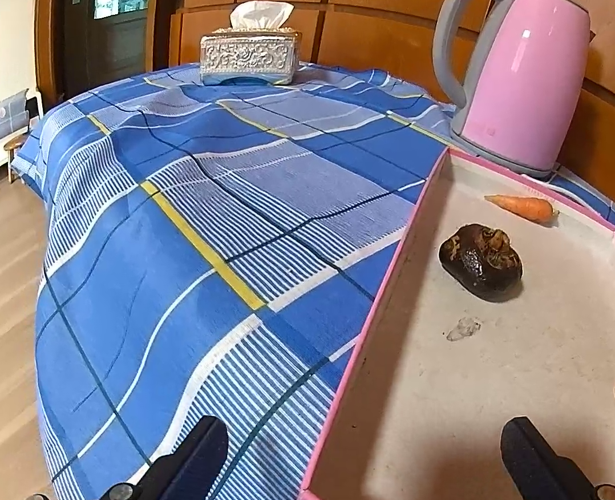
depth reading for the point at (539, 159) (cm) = 34.0
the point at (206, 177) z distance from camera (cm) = 26.0
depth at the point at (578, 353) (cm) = 14.8
